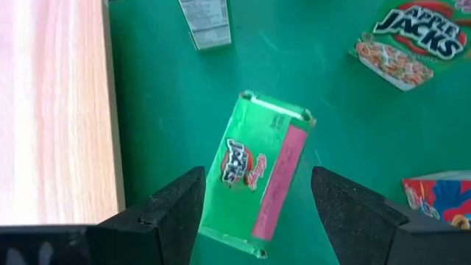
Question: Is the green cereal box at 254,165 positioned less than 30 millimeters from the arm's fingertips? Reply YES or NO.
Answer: YES.

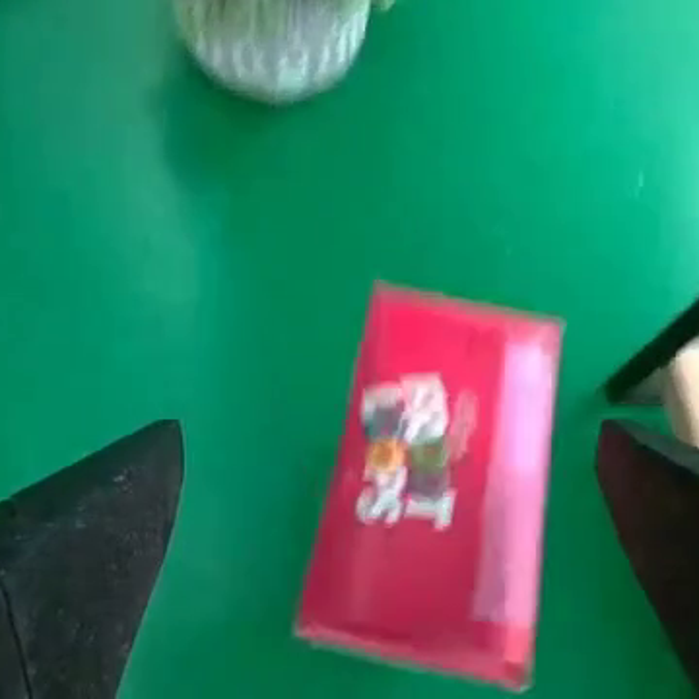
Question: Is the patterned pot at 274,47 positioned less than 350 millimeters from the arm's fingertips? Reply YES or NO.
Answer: YES.

